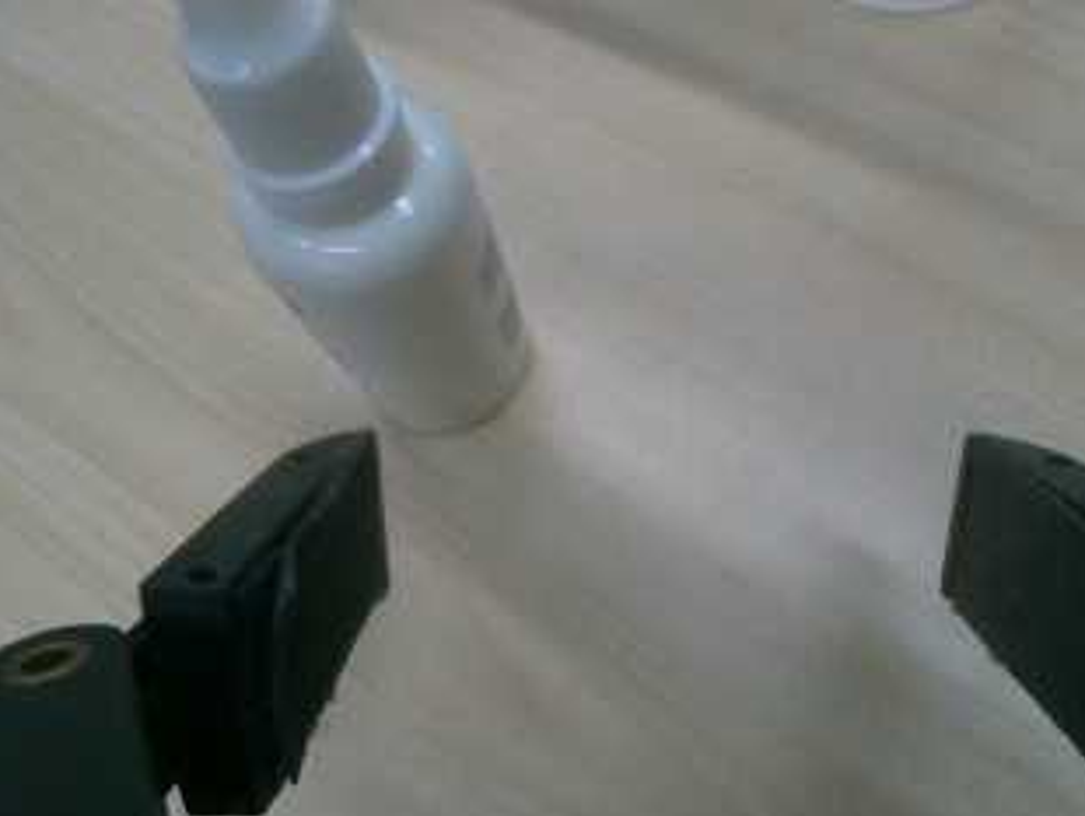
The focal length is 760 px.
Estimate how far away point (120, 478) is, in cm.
13.5
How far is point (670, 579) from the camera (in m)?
0.124
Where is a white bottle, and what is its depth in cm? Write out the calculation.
Location: (362, 215)
Endpoints: (242, 243), (466, 161)
Size in pixels = sqrt((466 - 242)^2 + (243 - 161)^2) = 239 px
Physical size: about 2.9 cm
Distance = focal length * physical size / size in pixels = 760 * 2.9 / 239 = 9.2 cm
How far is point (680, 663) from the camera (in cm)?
12.0
